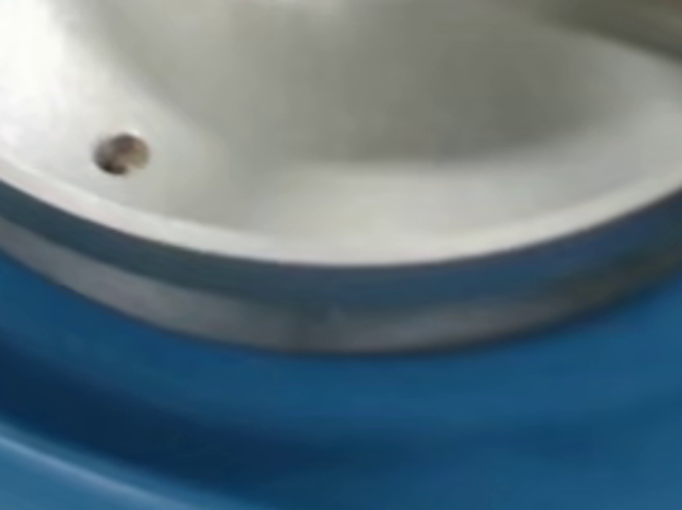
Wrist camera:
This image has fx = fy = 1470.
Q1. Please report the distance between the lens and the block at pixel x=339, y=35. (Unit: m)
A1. 0.165

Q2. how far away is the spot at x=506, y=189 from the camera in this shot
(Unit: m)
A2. 0.156

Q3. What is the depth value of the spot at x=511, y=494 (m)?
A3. 0.174

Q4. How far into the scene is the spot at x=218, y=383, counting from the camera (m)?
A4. 0.182

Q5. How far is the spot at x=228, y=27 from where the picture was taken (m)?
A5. 0.166

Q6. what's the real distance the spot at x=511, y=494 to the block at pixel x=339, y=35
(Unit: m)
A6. 0.057

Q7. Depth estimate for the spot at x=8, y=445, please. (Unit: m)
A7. 0.176

